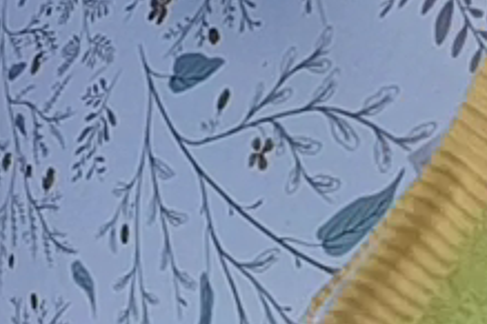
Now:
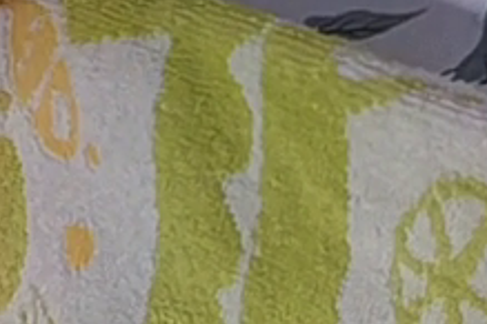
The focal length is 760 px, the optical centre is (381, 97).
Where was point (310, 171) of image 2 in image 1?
out of view
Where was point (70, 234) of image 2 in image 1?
out of view
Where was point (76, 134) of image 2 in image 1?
out of view
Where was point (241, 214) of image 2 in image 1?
out of view
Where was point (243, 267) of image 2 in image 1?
out of view
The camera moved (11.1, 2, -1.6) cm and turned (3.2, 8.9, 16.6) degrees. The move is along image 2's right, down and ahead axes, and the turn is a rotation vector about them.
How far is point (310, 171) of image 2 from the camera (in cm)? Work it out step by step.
In image 1: out of view, so can't triangulate
Estimated depth ~ 13.1 cm
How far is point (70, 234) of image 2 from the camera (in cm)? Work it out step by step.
In image 1: out of view, so can't triangulate
Estimated depth ~ 16.7 cm
